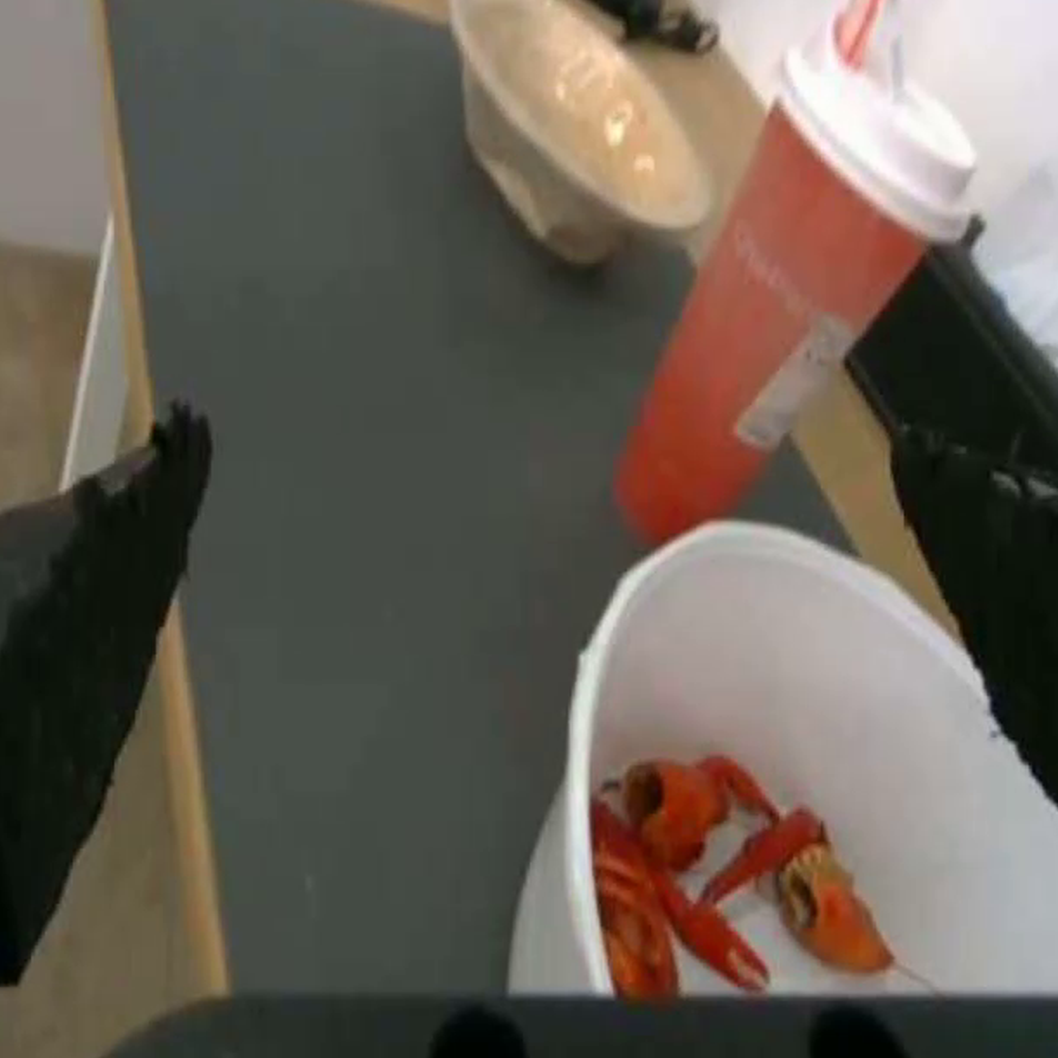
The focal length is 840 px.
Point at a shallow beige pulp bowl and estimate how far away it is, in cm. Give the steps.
Pixel: (577, 115)
Edge pixels: (483, 167), (633, 61)
Size in pixels = √((633 − 483)² + (167 − 61)²) = 184 px
True size ≈ 13.0 cm
Depth = focal length × true size ÷ size in pixels = 840 × 13.0 ÷ 184 = 59.3 cm
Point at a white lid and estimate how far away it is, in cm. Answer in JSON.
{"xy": [896, 146], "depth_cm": 31.3}
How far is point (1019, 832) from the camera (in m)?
0.31
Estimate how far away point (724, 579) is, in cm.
30.7
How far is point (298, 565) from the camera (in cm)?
33.3
